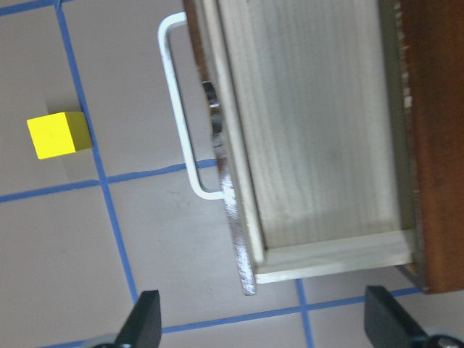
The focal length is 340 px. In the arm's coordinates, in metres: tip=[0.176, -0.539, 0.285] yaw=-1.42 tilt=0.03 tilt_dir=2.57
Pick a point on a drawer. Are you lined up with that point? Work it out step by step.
Drawer: at (312, 145)
Spot straight below the gripper: (251, 215)
Offset right in the image: about 0.062 m
Offset up in the image: about 0.061 m
Image right, in the arm's axes = (cos(yaw), sin(yaw)) = (cos(-1.42), sin(-1.42)) = (0.150, -0.989)
Image up, in the arm's axes = (-sin(yaw), cos(yaw)) = (0.989, 0.150)
Move = offset right * image right + offset up * image up = 0.062 * (0.150, -0.989) + 0.061 * (0.989, 0.150) = (0.070, -0.052) m
Target = tip + move = (0.176, -0.539) + (0.070, -0.052) = (0.246, -0.591) m
Length of the move = sqrt(0.070^2 + (-0.052)^2) = 0.087 m
Lined up (within 0.02 m)? 0.087 >= 0.02, so no
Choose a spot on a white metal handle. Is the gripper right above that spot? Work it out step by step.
White metal handle: at (177, 109)
Spot straight below the gripper: (251, 215)
Offset right in the image: about -0.091 m
Offset up in the image: about 0.108 m
Image right, in the arm's axes = (cos(yaw), sin(yaw)) = (cos(-1.42), sin(-1.42)) = (0.150, -0.989)
Image up, in the arm's axes = (-sin(yaw), cos(yaw)) = (0.989, 0.150)
Move = offset right * image right + offset up * image up = -0.091 * (0.150, -0.989) + 0.108 * (0.989, 0.150) = (0.093, 0.106) m
Target = tip + move = (0.176, -0.539) + (0.093, 0.106) = (0.269, -0.433) m
Length of the move = sqrt(0.093^2 + 0.106^2) = 0.141 m
Lined up (within 0.02 m)? 0.141 >= 0.02, so no
